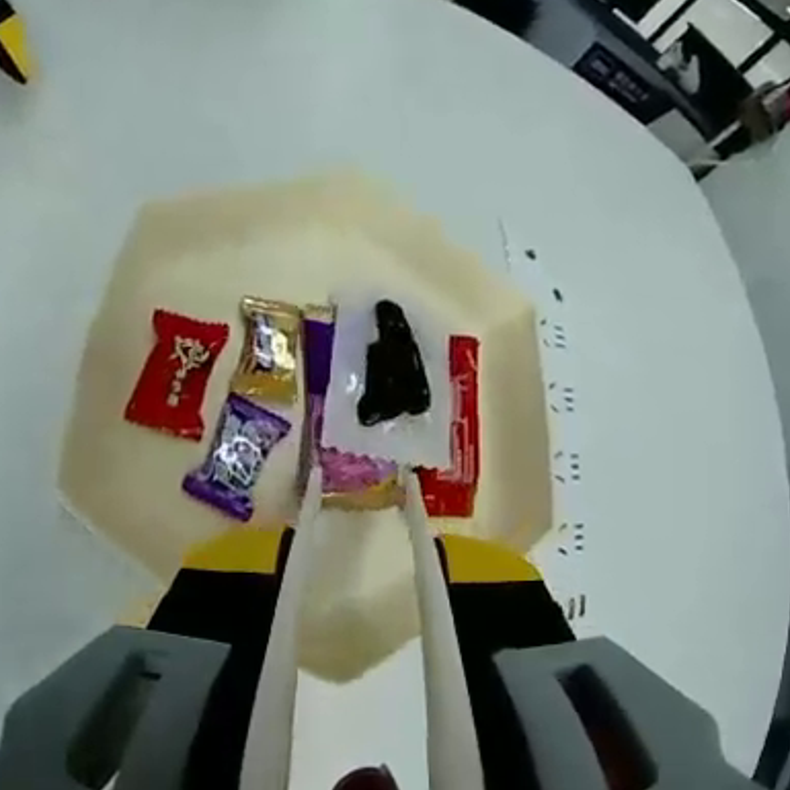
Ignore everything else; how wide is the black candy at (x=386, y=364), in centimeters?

About 2.3 cm across.

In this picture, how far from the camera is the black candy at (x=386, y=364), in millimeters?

Roughly 173 mm from the viewpoint.

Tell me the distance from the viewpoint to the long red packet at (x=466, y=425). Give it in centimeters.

Roughly 18.6 cm.

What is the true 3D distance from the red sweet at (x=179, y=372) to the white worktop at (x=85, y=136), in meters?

It comes to 0.161 m.

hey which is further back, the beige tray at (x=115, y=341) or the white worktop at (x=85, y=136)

My answer is the white worktop.

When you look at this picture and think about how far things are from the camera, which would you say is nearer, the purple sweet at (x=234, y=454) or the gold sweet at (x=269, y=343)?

The purple sweet, I think.

